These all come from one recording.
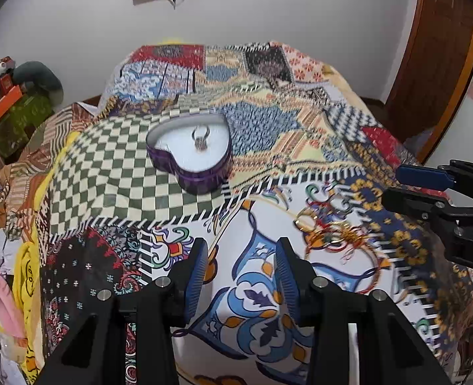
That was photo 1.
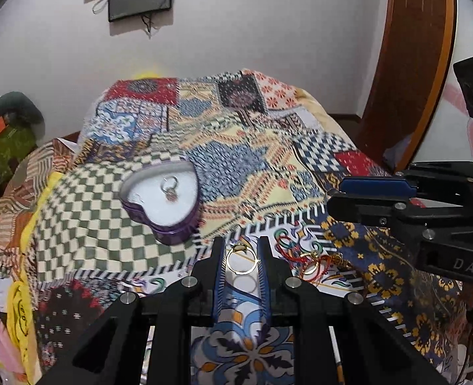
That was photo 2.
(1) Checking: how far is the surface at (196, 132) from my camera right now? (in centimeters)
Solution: 36.9cm
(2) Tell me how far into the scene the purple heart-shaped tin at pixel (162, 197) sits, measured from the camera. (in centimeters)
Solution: 22.0cm
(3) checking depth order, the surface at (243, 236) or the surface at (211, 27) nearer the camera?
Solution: the surface at (243, 236)
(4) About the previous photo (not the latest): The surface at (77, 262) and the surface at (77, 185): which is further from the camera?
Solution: the surface at (77, 185)
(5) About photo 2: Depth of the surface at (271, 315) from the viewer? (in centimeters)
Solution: 6.6cm
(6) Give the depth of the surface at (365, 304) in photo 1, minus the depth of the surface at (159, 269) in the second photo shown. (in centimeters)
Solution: -12.3cm
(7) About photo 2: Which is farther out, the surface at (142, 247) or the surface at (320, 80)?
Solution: the surface at (320, 80)
